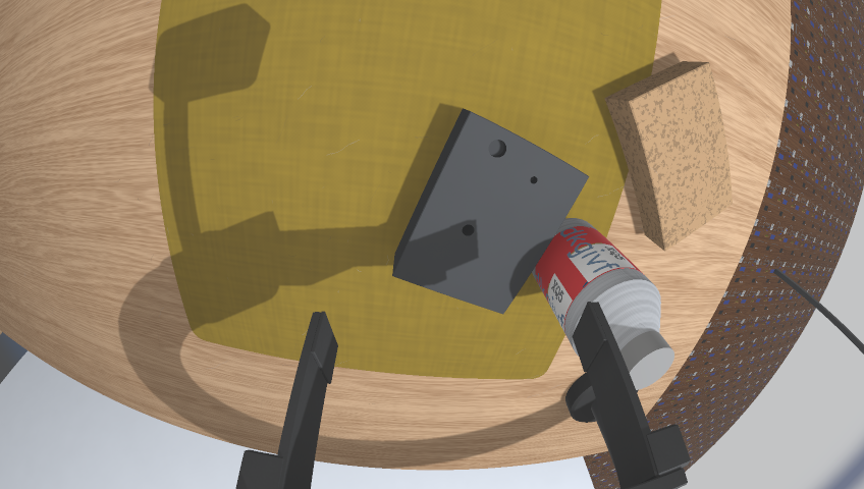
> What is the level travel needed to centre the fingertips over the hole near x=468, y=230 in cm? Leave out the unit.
1.6
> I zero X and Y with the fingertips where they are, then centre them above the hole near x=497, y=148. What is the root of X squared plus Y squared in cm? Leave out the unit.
6.3
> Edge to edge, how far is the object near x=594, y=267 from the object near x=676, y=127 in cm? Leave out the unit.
4.1
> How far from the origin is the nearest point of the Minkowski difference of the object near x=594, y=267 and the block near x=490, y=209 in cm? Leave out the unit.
0.7
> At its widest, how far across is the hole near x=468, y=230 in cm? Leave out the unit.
0.7
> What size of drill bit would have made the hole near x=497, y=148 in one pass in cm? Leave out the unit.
1.0
